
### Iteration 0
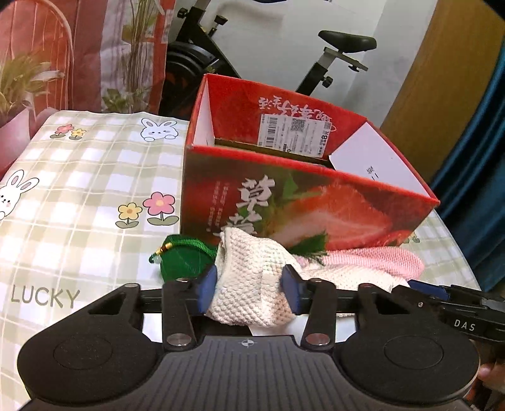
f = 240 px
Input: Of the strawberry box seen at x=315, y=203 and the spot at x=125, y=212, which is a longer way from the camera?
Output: The spot at x=125, y=212.

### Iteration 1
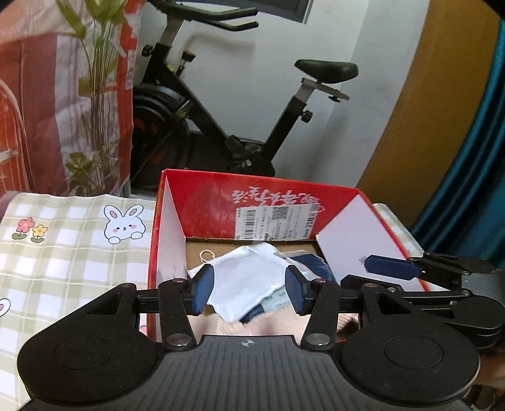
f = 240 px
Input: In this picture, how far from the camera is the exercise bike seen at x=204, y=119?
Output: Approximately 91.2cm.
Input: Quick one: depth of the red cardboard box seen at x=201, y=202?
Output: Approximately 31.4cm.
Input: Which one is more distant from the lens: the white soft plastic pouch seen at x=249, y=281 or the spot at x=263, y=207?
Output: The spot at x=263, y=207.

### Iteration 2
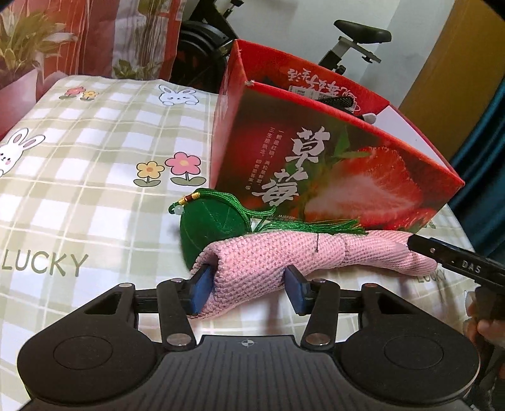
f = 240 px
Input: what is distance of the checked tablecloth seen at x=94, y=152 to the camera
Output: Approximately 22.7cm.
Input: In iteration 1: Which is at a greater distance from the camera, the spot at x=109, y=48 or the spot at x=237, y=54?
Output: The spot at x=237, y=54.
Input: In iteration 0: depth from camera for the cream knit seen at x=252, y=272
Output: Approximately 15.0cm.
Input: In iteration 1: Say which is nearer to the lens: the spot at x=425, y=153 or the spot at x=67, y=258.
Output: The spot at x=67, y=258.
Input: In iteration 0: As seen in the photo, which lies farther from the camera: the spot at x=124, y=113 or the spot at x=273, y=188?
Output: The spot at x=124, y=113.
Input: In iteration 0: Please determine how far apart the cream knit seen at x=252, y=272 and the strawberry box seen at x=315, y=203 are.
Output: Approximately 9.8cm.
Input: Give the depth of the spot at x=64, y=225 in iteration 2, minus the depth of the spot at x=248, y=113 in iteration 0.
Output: -20.2cm.
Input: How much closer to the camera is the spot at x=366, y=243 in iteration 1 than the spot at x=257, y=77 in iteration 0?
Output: 81.8cm.
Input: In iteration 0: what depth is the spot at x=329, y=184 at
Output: Approximately 19.6cm.
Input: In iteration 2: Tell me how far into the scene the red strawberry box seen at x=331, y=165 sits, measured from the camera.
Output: Approximately 18.8cm.
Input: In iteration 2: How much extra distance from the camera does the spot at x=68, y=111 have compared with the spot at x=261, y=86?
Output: Approximately 12.1cm.
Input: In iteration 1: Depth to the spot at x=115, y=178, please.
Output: Approximately 79.1cm.
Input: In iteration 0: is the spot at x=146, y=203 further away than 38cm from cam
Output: No.
